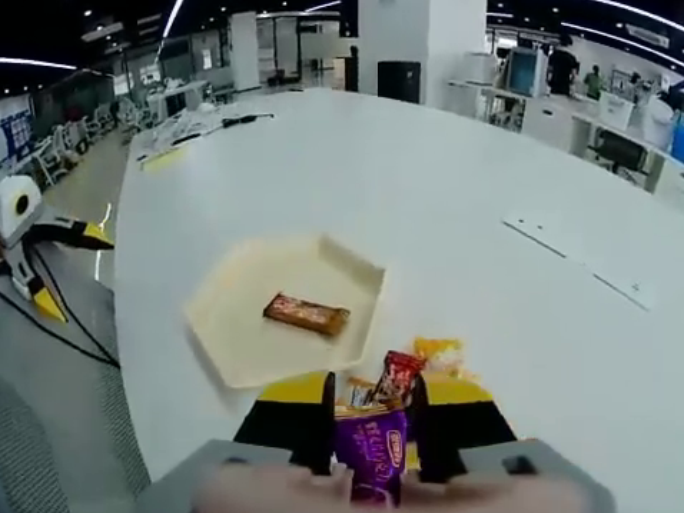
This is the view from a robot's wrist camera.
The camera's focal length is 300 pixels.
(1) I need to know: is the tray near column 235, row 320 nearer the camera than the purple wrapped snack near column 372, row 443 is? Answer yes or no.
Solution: no
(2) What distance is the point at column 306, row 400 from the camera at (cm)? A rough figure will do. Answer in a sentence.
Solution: From where the picture was taken, the point at column 306, row 400 is about 9 cm away.
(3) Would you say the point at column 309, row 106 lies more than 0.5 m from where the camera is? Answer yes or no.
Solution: yes
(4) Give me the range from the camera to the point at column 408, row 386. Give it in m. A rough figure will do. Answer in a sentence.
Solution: In this image, the depth of the point at column 408, row 386 is roughly 0.24 m.
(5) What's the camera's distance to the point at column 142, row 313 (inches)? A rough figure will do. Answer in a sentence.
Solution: The estimated depth of the point at column 142, row 313 from the camera is 13 in.
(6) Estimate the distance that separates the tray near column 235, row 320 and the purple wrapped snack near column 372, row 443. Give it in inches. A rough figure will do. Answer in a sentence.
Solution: A string stretched from the tray near column 235, row 320 to the purple wrapped snack near column 372, row 443 would measure 9 in.
